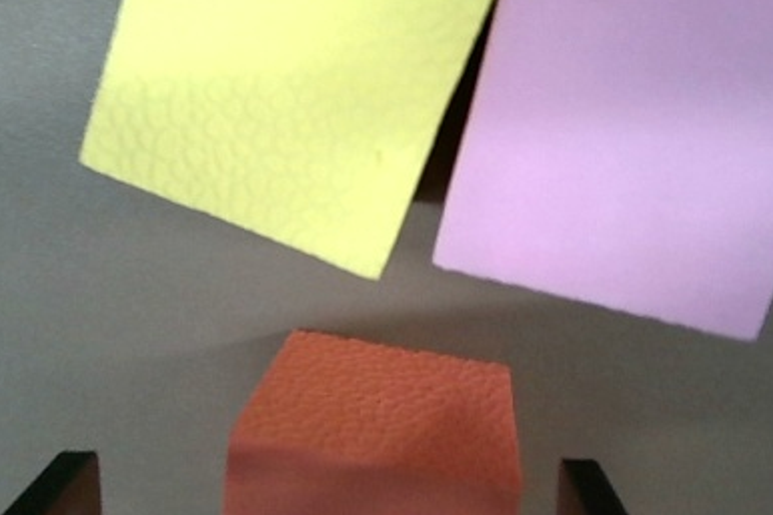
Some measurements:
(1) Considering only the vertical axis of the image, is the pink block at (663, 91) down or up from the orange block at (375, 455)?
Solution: up
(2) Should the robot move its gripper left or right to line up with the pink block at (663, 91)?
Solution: right
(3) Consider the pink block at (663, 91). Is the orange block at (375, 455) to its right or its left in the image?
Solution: left
